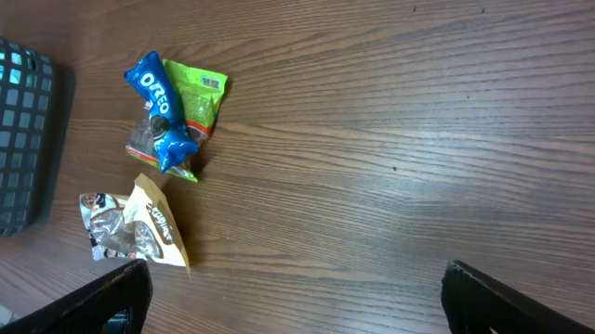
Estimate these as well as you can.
<question>How far does the camera sit from the surface at column 194, row 234?</question>
<answer>about 44.9 centimeters</answer>
<question>What is the distance between the camera and the surface at column 98, row 147?</question>
<answer>about 55.3 centimeters</answer>
<question>I want to know how far the surface at column 316, row 162 is from the camera.</question>
<answer>about 37.5 centimeters</answer>
<question>Under 26 centimeters from the camera, the surface at column 341, row 317?</question>
<answer>no</answer>
<question>Please report the distance between the lens and the surface at column 482, row 30.</question>
<answer>about 30.7 centimeters</answer>
